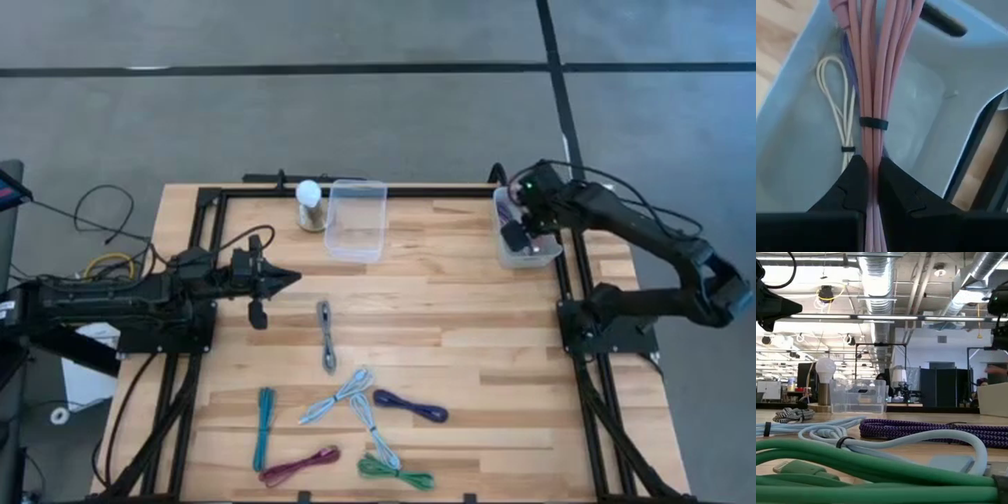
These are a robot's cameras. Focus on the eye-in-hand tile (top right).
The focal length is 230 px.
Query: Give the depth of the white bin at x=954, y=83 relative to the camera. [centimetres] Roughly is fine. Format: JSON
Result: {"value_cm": 23}
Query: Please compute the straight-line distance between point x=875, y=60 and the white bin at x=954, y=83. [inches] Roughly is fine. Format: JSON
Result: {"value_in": 6}
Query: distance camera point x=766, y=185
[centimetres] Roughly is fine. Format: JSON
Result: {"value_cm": 18}
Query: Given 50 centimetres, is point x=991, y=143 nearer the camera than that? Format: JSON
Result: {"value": true}
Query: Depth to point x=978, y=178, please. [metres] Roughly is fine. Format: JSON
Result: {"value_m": 0.24}
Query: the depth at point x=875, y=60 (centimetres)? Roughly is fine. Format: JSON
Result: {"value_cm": 9}
